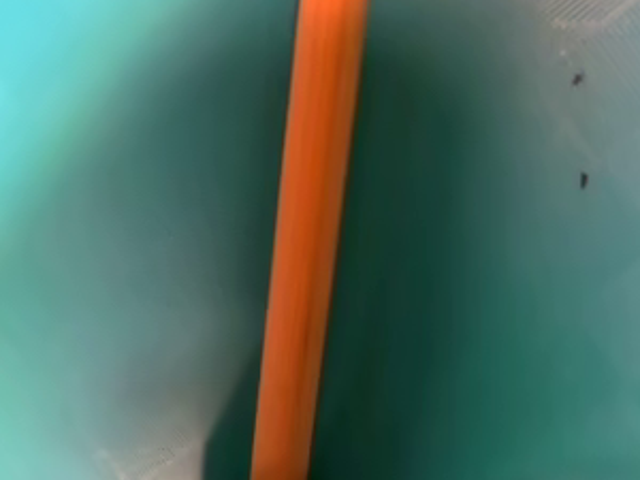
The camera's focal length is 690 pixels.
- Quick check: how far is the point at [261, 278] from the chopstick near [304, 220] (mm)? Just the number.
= 11
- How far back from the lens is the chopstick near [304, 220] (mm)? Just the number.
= 85
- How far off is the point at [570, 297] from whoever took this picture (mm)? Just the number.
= 86
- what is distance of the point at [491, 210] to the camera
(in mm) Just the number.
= 86
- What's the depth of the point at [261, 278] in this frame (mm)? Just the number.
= 90
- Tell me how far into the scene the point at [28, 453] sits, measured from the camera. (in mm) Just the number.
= 99
